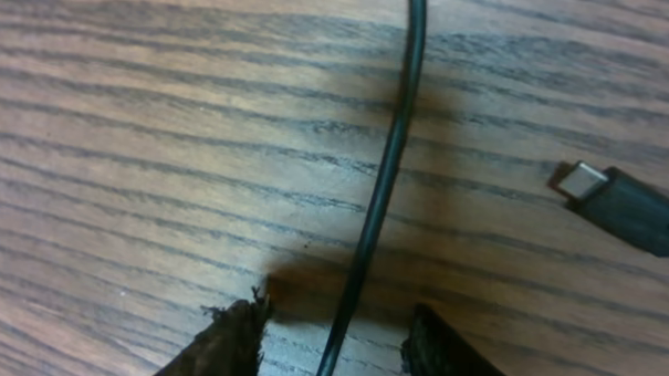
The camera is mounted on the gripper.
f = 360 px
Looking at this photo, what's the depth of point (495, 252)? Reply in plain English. Looking through the camera, point (495, 252) is about 9.1 centimeters away.
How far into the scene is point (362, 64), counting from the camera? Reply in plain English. Along the camera's viewing axis, point (362, 64) is 9.0 centimeters out.
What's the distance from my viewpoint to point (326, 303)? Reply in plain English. The z-distance from the camera to point (326, 303) is 10.1 centimeters.
